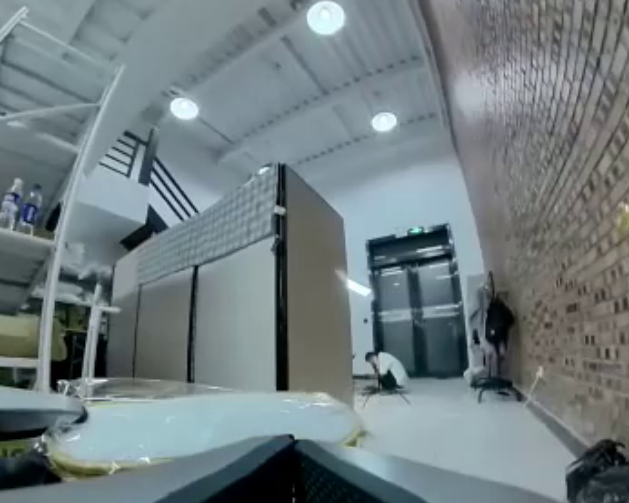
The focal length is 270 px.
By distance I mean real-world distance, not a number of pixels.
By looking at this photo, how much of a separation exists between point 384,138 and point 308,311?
630.1cm

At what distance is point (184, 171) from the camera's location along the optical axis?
18.947 ft

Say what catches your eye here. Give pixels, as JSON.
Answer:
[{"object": "bagged slippers", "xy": [195, 420]}]

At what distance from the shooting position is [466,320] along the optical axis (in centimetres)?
480.5

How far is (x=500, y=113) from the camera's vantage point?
6.254 feet

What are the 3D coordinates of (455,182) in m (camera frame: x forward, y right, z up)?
(5.606, 2.969, 1.527)

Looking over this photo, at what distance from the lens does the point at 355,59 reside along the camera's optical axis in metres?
4.888

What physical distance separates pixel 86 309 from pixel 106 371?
1.385 meters

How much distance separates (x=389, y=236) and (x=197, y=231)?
15.351 feet

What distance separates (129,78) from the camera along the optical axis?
1579mm

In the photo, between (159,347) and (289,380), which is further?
(159,347)

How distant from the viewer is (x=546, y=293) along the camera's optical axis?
1.600m

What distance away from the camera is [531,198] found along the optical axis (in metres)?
1.693

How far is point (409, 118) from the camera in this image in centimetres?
622.0

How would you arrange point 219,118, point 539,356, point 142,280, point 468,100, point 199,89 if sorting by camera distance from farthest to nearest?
point 219,118, point 199,89, point 468,100, point 142,280, point 539,356

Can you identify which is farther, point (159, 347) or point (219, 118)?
point (219, 118)

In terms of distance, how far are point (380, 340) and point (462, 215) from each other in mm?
3094

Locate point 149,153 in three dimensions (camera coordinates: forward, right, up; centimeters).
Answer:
(398.0, -258.1, 166.3)
